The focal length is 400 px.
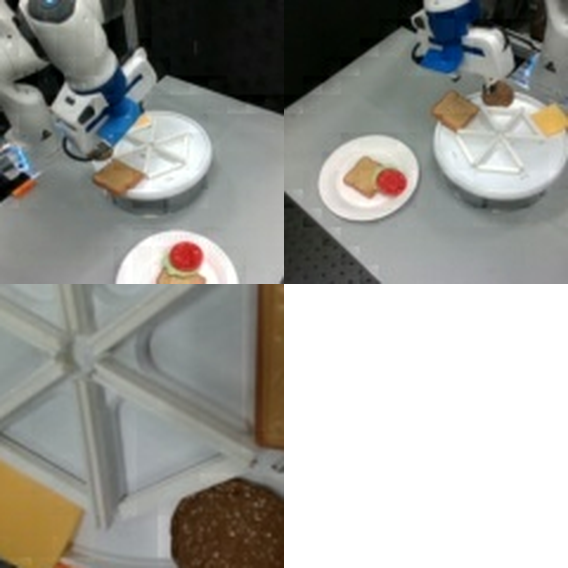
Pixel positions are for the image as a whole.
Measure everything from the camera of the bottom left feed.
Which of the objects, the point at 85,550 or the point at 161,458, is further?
the point at 85,550

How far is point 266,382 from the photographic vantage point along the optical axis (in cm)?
15.6

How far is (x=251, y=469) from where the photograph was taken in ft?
0.609

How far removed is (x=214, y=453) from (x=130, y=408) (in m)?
0.047

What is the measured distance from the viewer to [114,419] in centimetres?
19.8

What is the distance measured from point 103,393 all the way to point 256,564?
0.111 m

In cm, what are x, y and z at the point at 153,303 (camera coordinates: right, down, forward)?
(0.5, -4.6, 15.2)

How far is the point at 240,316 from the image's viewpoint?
0.526 feet

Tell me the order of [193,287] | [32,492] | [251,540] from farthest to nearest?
1. [32,492]
2. [251,540]
3. [193,287]

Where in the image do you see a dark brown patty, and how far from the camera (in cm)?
(240,532), 19.3 cm

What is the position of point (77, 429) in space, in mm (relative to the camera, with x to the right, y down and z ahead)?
(-33, 2, 209)

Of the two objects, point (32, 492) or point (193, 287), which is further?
point (32, 492)

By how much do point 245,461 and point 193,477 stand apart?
0.033 m

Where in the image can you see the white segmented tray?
(82, 356)

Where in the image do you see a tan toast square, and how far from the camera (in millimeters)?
(282, 356), 149 millimeters

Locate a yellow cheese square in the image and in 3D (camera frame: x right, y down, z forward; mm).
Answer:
(24,519), at (-68, 55, 238)

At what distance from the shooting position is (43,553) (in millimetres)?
241

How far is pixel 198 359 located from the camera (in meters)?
0.174

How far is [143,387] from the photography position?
17.0 centimetres

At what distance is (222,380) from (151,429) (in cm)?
4.5

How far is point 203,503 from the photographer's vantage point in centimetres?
19.8
